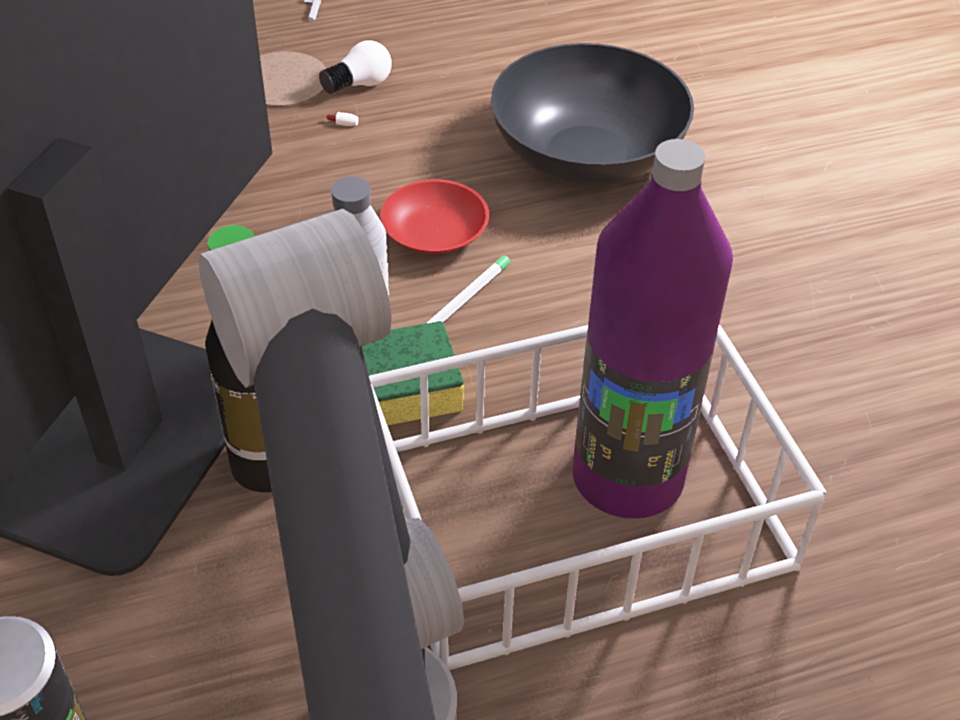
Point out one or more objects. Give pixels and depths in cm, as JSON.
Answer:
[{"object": "bowl", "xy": [434, 216], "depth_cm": 119.5}, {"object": "pencil", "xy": [471, 289], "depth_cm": 112.2}]

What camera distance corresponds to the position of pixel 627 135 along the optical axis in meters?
1.281

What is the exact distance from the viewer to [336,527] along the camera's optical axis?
58.8 centimetres

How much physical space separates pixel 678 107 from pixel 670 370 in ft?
1.573

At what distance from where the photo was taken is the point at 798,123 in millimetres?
1308

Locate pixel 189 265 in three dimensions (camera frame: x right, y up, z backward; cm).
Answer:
(-26.1, 8.5, -115.1)

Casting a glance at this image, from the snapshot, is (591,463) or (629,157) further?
(629,157)

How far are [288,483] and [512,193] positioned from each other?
67.0cm

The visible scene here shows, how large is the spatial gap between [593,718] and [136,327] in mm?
426

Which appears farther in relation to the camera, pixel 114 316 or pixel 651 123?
pixel 651 123

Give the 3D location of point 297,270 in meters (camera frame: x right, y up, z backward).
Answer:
(-0.090, 0.044, -0.635)

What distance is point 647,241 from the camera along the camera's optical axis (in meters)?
0.791

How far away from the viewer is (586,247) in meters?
1.175

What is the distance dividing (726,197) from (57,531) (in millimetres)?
677

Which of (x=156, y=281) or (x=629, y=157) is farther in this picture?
(x=629, y=157)

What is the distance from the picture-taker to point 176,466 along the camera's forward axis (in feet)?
3.227

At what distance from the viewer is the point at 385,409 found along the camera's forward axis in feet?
3.316

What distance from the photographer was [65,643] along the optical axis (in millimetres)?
890
